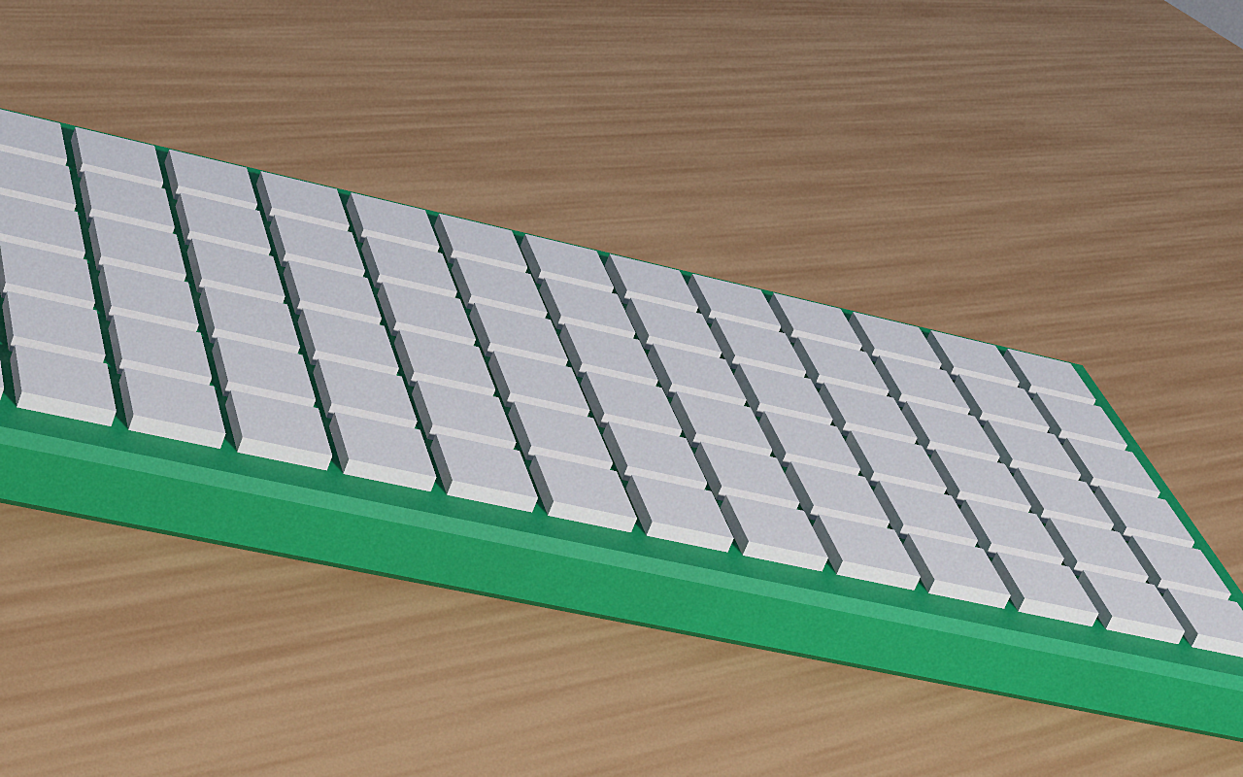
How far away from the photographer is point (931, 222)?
817 mm

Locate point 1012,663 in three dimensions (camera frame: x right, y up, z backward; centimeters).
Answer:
(7.2, -5.0, -60.1)

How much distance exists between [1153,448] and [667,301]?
0.444 feet

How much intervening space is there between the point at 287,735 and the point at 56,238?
126 millimetres

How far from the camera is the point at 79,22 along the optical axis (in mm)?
730

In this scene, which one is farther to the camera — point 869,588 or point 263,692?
point 869,588

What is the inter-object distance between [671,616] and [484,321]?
0.262ft

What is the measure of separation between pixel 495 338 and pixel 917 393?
99 mm

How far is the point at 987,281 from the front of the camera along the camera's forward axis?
795 mm

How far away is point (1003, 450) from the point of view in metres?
0.665

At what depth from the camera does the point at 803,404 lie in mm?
647

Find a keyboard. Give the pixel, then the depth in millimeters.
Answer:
[585, 434], 600 millimeters

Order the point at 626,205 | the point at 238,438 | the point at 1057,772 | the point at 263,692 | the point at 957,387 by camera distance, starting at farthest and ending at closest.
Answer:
the point at 626,205
the point at 957,387
the point at 1057,772
the point at 238,438
the point at 263,692

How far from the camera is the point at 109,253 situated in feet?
1.947

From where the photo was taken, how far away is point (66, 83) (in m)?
0.698

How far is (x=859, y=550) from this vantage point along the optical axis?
59.9 centimetres

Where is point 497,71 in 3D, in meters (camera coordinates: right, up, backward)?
(-0.030, 0.077, -0.800)
